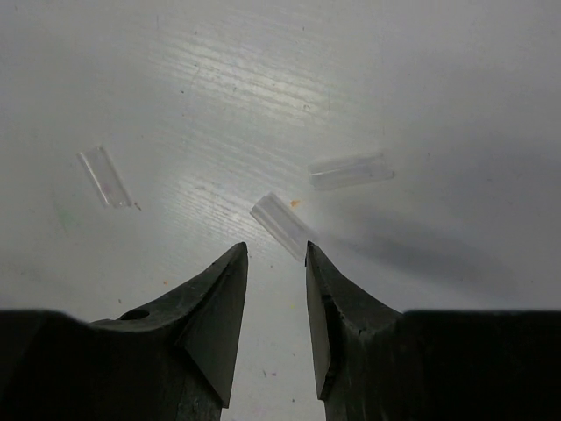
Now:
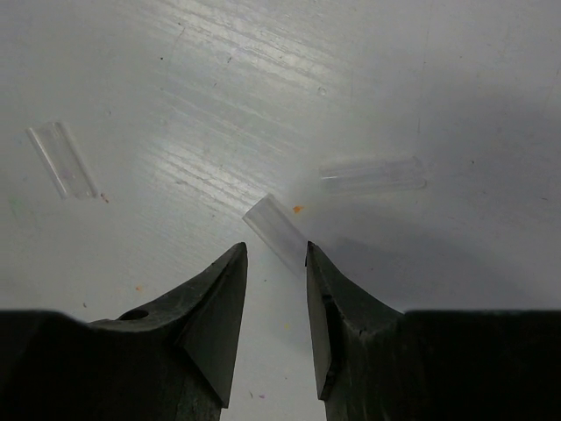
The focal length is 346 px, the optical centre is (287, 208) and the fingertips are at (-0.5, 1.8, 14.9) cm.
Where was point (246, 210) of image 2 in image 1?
[252, 206]
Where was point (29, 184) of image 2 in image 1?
[77, 199]
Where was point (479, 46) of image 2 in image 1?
[423, 65]
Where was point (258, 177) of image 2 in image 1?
[260, 179]
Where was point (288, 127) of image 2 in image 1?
[282, 137]
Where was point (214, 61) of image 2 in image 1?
[222, 91]
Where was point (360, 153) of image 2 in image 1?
[339, 152]
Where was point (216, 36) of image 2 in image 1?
[223, 72]
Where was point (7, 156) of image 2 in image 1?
[61, 177]
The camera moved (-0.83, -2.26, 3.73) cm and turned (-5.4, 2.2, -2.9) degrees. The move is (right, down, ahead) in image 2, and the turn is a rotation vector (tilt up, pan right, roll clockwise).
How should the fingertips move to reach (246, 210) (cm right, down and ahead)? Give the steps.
In image 1: (252, 206)
Lens distortion: small
With the camera's turn undone = (252, 206) rotated by (5.4, -2.2, 2.9) degrees = (239, 171)
Disparity in y = 171 - 210 = -39 px
Pixels from centre = 171 - 208 = -37 px
Depth = (focal length × move down - pixels from centre × move ahead) / disparity = (346 × (-2.26) - (-37) × 3.73) / (-39) = (-781.96 - (-138.01)) / (-39) = -643.95 / (-39) = 16.5 cm
Right of the camera = (x - centre x) × depth / focal length = (246 - 287) × 16.5 / 346 = -2.0 cm
Down from the camera = (y - centre y) × depth / focal length = (210 - 208) × 16.5 / 346 = 0.1 cm
From the fingertips = (right, down, depth) - fingertips = (-2.0, 0.1, 16.5) - (-0.5, 1.8, 14.9) = (-1.5, -1.7, 1.6) cm
Is that point where the fingertips would close? no
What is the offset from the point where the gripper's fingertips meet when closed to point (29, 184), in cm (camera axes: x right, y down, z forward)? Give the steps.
In image 1: (77, 199)
Lens distortion: small
With the camera's turn undone = (77, 199) rotated by (5.4, -2.2, 2.9) degrees = (58, 154)
Disparity in y = 154 - 184 = -30 px
Pixels from centre = 154 - 208 = -54 px
Depth = (focal length × move down - pixels from centre × move ahead) / disparity = (346 × (-2.26) - (-54) × 3.73) / (-30) = (-781.96 - (-201.42)) / (-30) = -580.54 / (-30) = 19.4 cm
Right of the camera ≈ -14.7 cm
Down from the camera ≈ -1.4 cm
From the fingertips = (right, down, depth) - fingertips = (-14.7, -1.4, 19.4) - (-0.5, 1.8, 14.9) = (-14.2, -3.2, 4.5) cm
Is that point where the fingertips would close? no
